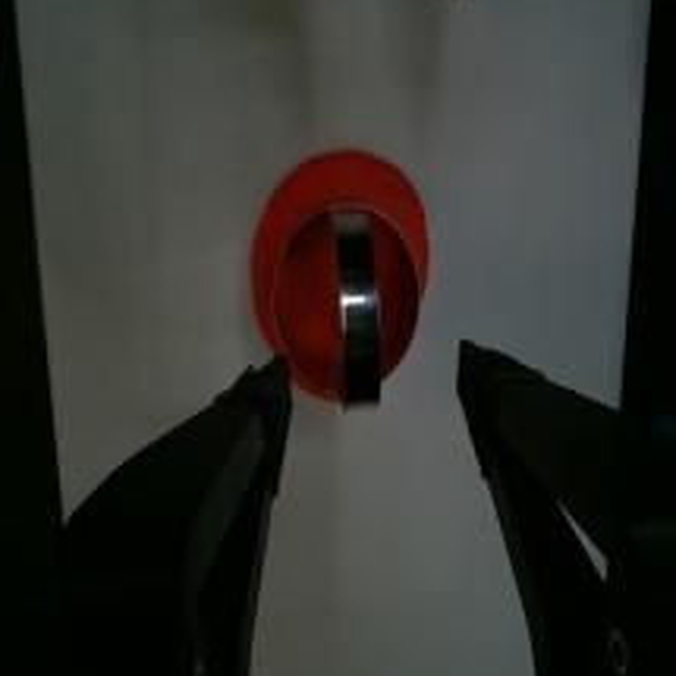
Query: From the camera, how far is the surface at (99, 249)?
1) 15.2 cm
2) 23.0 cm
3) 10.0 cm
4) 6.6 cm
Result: 2
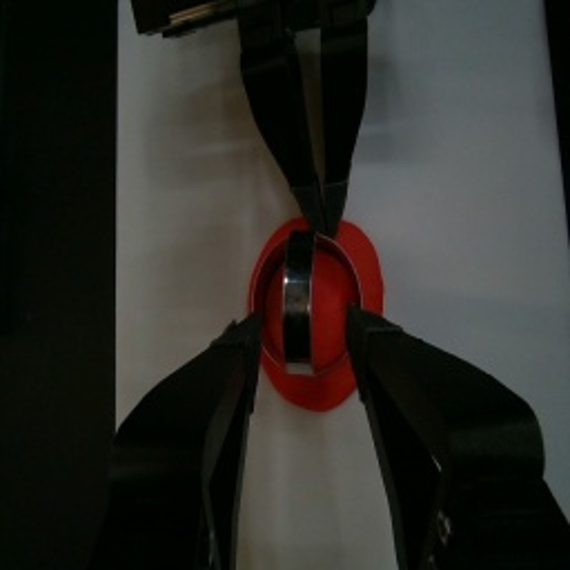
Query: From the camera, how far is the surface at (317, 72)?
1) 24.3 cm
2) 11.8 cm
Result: 1
